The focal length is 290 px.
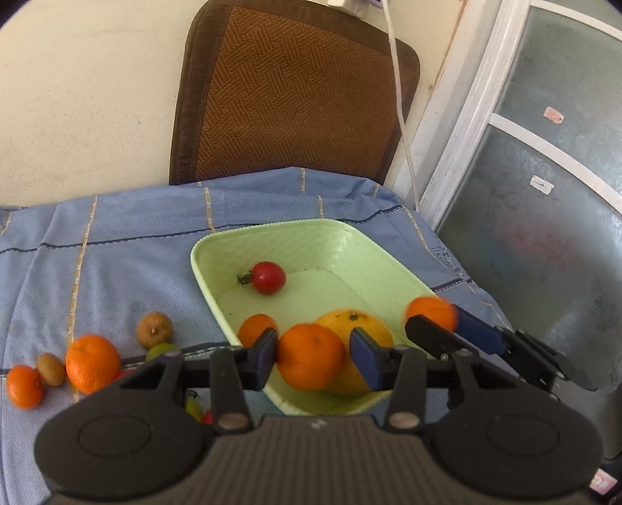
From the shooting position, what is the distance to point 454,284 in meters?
0.372

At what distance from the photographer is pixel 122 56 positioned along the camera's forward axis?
0.683ft

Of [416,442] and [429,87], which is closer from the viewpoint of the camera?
[416,442]

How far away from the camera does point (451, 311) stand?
0.610 ft

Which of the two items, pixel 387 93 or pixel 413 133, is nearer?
pixel 387 93

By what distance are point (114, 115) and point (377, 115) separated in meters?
0.393

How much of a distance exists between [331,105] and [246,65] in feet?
0.468

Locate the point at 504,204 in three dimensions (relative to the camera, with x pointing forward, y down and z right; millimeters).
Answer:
(403, -105, 309)

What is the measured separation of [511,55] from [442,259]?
1.276ft

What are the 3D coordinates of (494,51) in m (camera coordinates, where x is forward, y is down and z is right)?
(0.329, -0.380, 0.309)

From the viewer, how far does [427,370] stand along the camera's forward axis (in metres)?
0.093

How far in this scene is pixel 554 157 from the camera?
0.997ft

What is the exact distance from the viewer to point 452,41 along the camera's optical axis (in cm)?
38.2

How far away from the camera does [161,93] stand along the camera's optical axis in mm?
268

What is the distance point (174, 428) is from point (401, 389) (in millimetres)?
59

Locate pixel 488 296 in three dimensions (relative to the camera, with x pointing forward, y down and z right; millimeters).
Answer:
(380, 44, 254)

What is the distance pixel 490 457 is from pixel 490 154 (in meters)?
0.501

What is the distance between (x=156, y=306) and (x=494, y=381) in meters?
0.231

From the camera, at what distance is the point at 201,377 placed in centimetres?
8.9

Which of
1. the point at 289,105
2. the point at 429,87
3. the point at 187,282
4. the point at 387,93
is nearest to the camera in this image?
the point at 187,282

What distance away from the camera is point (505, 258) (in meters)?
0.417

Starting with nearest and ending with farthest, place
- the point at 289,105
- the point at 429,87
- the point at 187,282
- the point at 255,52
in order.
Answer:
the point at 187,282 → the point at 255,52 → the point at 289,105 → the point at 429,87
